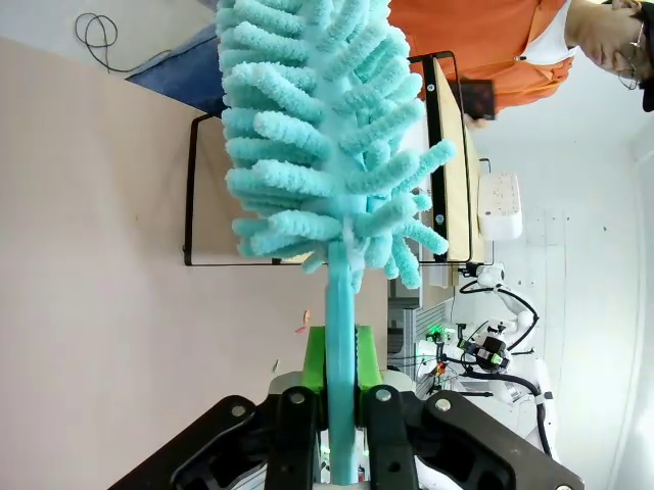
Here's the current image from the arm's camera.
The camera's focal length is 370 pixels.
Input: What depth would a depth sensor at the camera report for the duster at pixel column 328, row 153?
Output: About 0.11m from the camera.
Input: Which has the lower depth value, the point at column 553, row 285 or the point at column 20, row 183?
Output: The point at column 20, row 183 is nearer.
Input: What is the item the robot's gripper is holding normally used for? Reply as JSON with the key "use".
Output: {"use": "cleaning dust off surfaces"}
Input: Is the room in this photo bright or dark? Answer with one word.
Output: Bright
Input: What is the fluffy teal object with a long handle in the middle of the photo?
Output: It is a duster.
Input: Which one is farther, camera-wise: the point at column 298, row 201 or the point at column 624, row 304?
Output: The point at column 624, row 304 is the more distant one.
